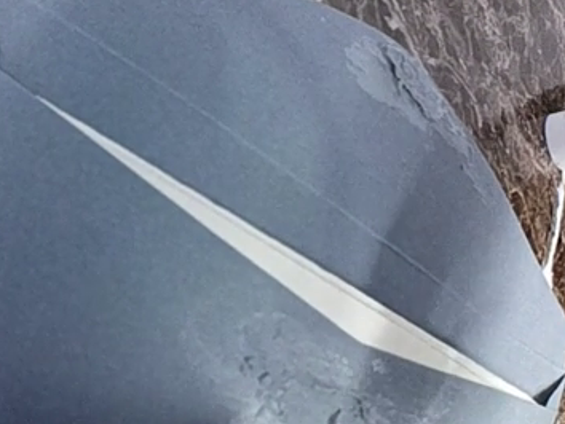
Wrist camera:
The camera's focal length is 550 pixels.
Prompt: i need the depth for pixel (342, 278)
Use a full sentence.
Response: Seen from the camera, pixel (342, 278) lies at a depth of 5.0 inches.

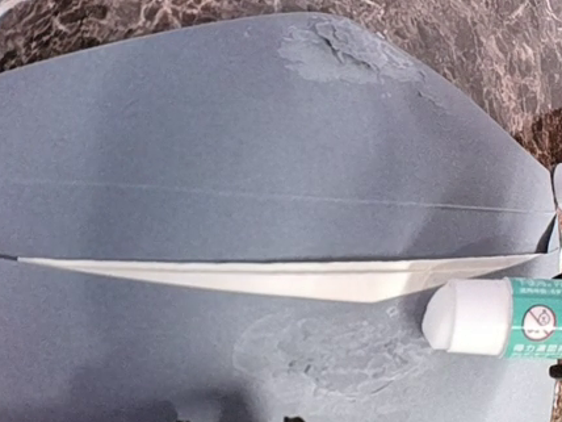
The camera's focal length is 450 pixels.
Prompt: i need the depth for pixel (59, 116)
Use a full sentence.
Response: Seen from the camera, pixel (59, 116) lies at a depth of 3.5 inches.

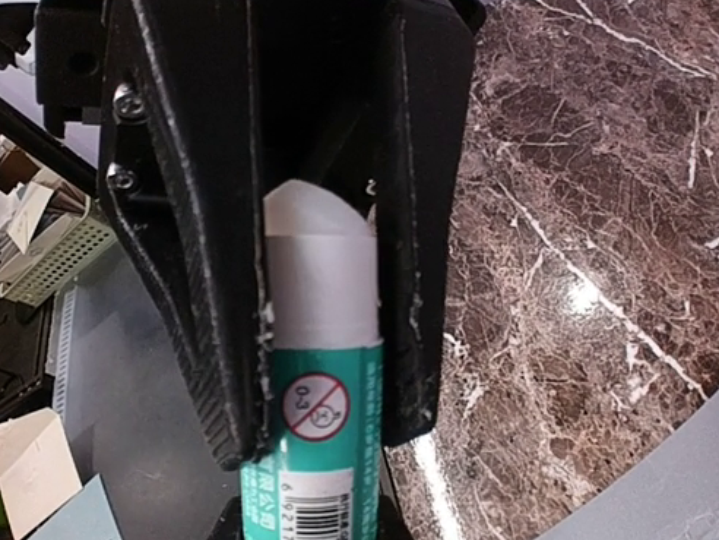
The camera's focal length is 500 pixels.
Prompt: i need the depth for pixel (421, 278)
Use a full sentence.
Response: Seen from the camera, pixel (421, 278) lies at a depth of 3.0 inches.

